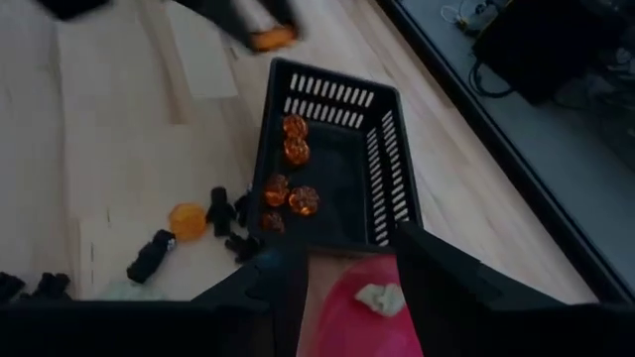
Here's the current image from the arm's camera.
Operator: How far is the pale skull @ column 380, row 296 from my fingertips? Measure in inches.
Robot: 4.8 inches.
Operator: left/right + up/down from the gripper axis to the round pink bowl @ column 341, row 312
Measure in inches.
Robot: 0.1 inches to the right, 3.9 inches down.
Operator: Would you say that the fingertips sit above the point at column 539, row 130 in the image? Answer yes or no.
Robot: No.
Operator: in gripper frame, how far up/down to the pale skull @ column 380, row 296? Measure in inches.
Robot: 3.6 inches down.
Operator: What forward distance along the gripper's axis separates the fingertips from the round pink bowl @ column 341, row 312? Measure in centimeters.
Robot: 7.2 centimeters.
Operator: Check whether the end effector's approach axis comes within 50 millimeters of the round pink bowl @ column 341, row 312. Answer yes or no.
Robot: No.
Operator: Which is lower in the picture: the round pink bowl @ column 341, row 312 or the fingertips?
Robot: The round pink bowl @ column 341, row 312.
